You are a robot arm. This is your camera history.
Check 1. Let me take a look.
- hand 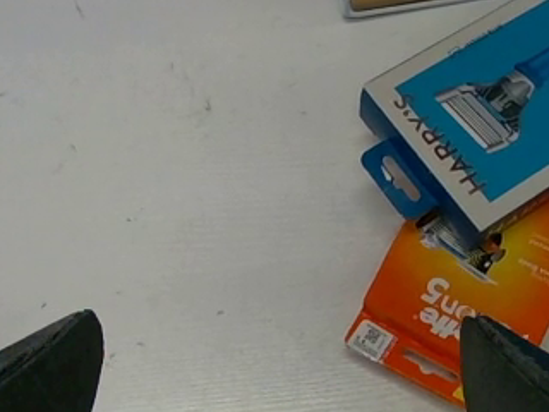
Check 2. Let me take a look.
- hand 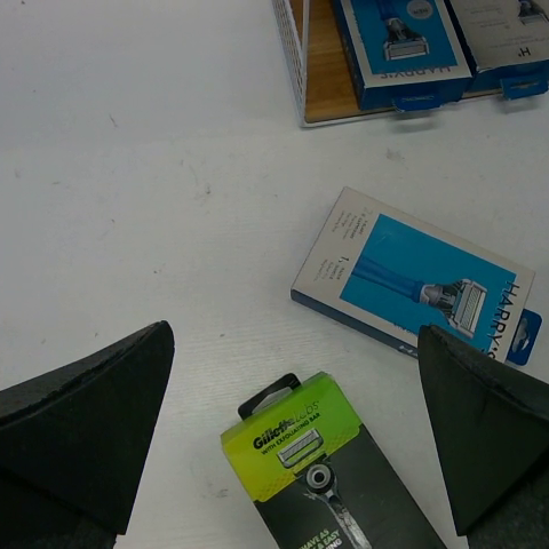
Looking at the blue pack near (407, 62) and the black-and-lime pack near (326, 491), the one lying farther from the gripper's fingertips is the blue pack.
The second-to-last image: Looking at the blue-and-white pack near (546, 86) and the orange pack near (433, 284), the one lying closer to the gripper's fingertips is the orange pack.
